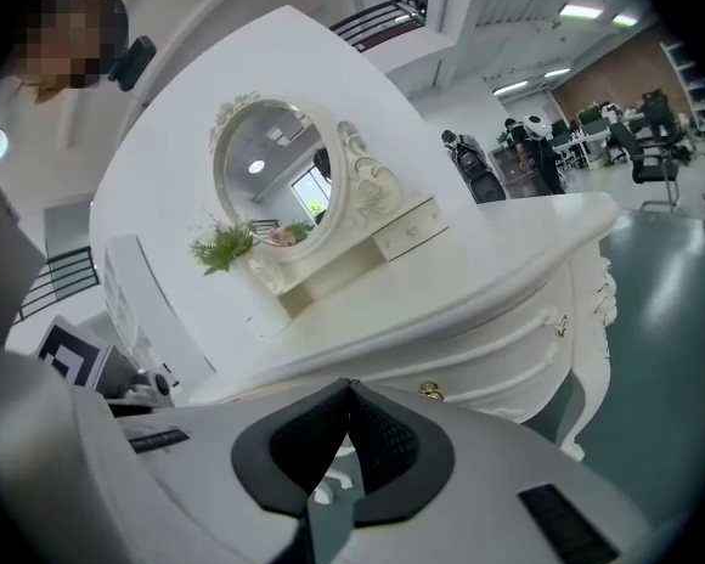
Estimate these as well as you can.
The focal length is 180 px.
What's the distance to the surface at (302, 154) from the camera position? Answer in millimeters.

523 mm

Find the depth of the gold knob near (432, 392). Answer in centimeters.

17.2 cm

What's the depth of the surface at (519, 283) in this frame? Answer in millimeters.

117 mm

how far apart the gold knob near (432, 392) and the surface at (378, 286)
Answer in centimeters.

19.1 cm

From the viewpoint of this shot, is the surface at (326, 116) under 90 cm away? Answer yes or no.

yes

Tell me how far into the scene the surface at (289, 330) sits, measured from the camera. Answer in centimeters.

43.0 cm

